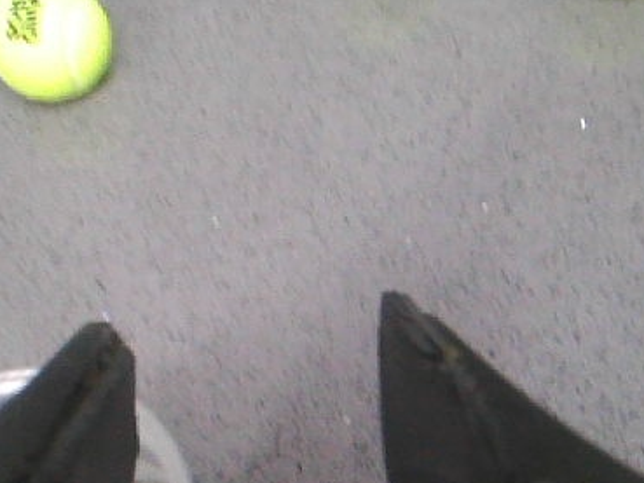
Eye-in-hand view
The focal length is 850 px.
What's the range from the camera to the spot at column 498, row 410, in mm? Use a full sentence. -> The spot at column 498, row 410 lies at roughly 95 millimetres from the camera.
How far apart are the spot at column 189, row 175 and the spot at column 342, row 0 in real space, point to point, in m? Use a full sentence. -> Measured in 3D, the distance from the spot at column 189, row 175 to the spot at column 342, row 0 is 0.153 metres.
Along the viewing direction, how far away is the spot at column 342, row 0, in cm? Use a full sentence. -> Looking through the camera, the spot at column 342, row 0 is about 51.8 centimetres away.
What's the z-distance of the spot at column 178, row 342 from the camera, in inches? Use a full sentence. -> The spot at column 178, row 342 is at a depth of 16.1 inches.
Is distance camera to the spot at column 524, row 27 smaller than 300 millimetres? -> nope
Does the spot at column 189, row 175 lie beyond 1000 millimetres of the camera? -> nope
